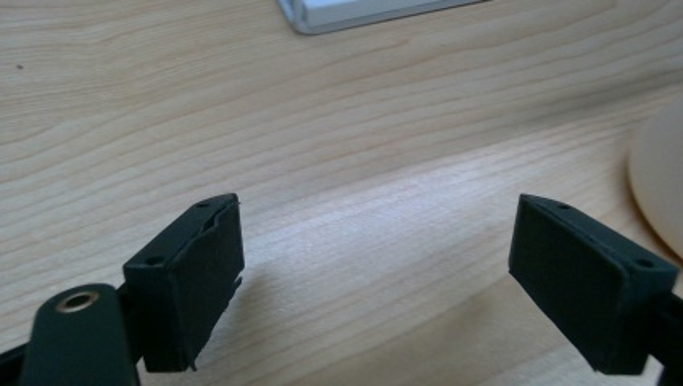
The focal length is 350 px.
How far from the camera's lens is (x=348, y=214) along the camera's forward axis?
123mm

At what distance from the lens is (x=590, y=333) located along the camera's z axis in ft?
0.223

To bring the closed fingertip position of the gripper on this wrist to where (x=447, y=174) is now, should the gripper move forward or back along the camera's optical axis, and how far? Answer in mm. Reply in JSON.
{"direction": "forward", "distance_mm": 20}

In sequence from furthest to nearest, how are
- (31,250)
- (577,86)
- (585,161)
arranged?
(577,86) > (585,161) > (31,250)

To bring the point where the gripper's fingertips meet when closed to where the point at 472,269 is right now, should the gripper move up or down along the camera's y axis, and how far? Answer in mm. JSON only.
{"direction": "down", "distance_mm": 18}

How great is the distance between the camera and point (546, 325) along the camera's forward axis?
10.6 cm

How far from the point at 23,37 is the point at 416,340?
0.215 meters

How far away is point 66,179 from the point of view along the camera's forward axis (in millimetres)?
126

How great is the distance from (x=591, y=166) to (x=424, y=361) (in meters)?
0.103

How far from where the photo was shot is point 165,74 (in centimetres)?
15.5

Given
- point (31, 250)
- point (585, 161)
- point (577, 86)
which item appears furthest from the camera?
point (577, 86)

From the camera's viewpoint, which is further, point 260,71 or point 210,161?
point 260,71

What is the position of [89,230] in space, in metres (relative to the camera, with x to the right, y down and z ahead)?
(-0.084, 0.013, 0.116)

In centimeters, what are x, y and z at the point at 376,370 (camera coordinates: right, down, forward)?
(1.0, 5.0, 9.8)

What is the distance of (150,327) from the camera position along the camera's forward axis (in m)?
0.064

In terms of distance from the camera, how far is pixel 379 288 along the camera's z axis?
0.362ft

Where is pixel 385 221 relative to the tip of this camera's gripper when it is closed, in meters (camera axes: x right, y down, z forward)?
(0.006, 0.002, 0.009)

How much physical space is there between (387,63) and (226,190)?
0.095m

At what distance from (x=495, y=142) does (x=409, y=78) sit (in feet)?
0.158

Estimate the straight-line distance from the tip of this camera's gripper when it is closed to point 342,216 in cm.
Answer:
1.3

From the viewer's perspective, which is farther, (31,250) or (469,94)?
(469,94)

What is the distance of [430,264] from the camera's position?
0.115 metres

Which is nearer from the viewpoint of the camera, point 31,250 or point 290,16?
point 31,250

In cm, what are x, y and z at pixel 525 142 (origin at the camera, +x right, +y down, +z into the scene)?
(7.5, -2.1, 14.2)

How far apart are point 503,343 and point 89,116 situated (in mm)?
173

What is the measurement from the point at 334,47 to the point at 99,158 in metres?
0.111

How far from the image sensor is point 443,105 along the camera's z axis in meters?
0.151
